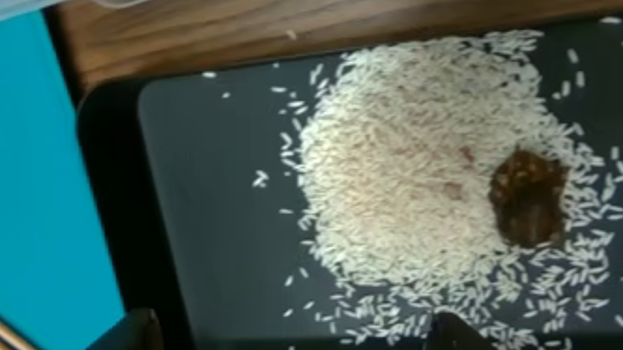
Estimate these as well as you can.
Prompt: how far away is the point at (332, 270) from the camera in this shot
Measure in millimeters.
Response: About 309 millimeters from the camera.

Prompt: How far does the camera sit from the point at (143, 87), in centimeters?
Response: Its depth is about 29.1 centimeters.

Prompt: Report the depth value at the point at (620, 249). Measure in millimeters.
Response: Estimated at 279 millimeters.

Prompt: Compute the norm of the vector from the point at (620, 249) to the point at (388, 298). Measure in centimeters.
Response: ~10.8 centimeters

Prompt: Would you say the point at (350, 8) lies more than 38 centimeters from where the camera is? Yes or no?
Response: No.

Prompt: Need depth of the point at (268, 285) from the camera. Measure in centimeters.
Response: The depth is 32.0 centimeters.

